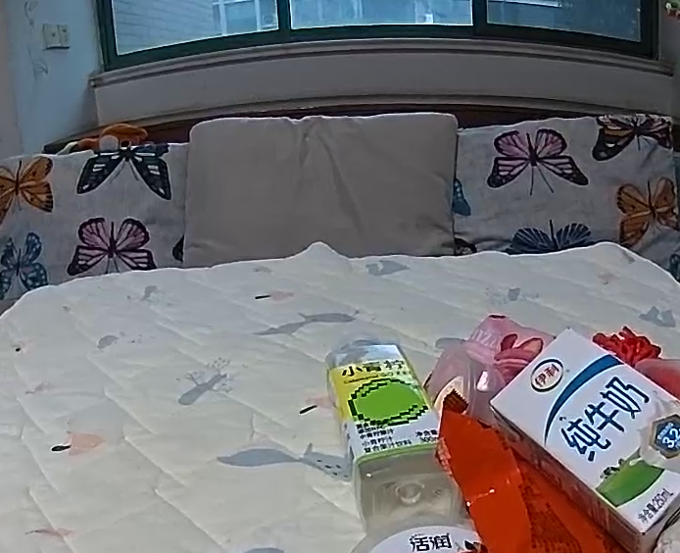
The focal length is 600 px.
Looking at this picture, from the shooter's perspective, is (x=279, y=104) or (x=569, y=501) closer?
(x=569, y=501)

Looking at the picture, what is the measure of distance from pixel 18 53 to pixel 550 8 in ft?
5.784

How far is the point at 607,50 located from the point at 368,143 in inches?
52.05

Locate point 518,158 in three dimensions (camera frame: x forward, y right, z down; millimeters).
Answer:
(1260, 379, -270)

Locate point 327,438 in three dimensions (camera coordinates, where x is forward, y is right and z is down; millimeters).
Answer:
(370, -8, 101)

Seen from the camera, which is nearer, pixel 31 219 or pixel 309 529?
pixel 309 529

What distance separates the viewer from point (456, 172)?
1.283 meters

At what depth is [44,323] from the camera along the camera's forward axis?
23.66 inches

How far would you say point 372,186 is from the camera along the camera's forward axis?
4.157 ft

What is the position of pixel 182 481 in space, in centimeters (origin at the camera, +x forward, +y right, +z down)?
(33.9, -9.6, 12.0)

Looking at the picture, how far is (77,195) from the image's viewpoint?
4.144 ft

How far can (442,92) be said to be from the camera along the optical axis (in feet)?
6.557

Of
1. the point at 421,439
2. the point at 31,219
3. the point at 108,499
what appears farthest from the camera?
the point at 31,219

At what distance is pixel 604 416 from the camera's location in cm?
26.2

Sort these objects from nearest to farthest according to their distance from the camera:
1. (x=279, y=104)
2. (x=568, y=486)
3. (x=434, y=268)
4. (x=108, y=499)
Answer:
(x=568, y=486), (x=108, y=499), (x=434, y=268), (x=279, y=104)

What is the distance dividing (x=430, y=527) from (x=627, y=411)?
0.111 meters

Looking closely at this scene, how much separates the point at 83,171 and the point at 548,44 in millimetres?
1623

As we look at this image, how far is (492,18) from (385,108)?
65.7cm

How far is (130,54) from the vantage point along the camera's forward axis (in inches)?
82.91

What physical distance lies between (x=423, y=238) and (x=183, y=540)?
1.037m

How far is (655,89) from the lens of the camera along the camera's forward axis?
6.397 ft

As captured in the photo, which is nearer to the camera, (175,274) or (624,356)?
(624,356)

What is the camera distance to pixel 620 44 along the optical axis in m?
2.005
